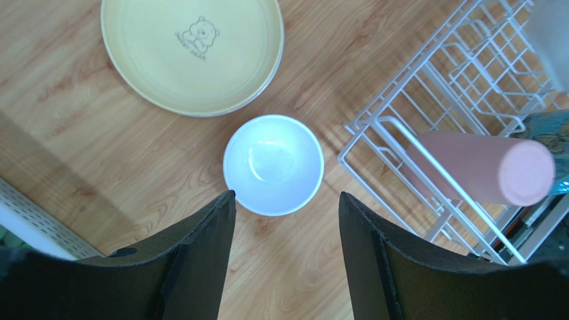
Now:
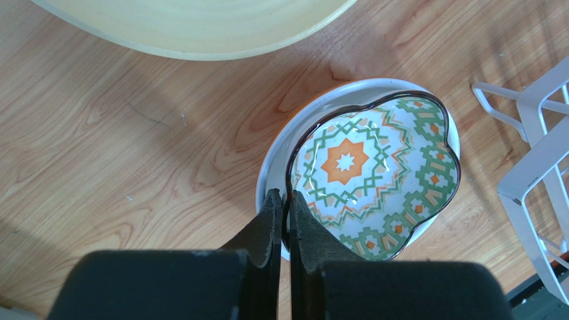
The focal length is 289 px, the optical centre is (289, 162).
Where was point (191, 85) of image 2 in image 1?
[199, 131]
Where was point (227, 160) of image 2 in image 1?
[216, 168]
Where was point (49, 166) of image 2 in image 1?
[134, 171]
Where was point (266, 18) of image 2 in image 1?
[227, 100]
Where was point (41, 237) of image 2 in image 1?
[122, 210]
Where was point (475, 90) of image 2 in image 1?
[345, 126]
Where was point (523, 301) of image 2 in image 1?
hidden
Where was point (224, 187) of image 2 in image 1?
[214, 184]
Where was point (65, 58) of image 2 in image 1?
[149, 123]
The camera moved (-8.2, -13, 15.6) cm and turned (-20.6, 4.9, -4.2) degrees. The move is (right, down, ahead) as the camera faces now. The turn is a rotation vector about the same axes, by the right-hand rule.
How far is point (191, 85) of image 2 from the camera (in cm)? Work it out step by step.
Same point in image 1: (199, 131)
Lens distortion: small
With the camera's turn undone = (199, 131) rotated by (20.6, -4.9, 4.2) degrees = (165, 4)
Parallax in y = 4 − 85 = -81 px
Pixels from centre = 4 − 162 = -158 px
Depth = (focal length × move down − pixels from centre × move ahead) ÷ parallax = (289 × (-13) − (-158) × 15.6) ÷ (-81) = (-3757 − (-2464.8)) ÷ (-81) = -1292.2 ÷ (-81) = 16.0 cm
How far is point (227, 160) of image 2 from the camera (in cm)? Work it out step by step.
Same point in image 1: (216, 168)
Lens distortion: small
With the camera's turn undone = (216, 168) rotated by (20.6, -4.9, 4.2) degrees = (187, 52)
Parallax in y = 52 − 160 = -108 px
Pixels from centre = 52 − 162 = -110 px
Depth = (focal length × move down − pixels from centre × move ahead) ÷ parallax = (289 × (-13) − (-110) × 15.6) ÷ (-108) = (-3757 − (-1716)) ÷ (-108) = -2041 ÷ (-108) = 18.9 cm
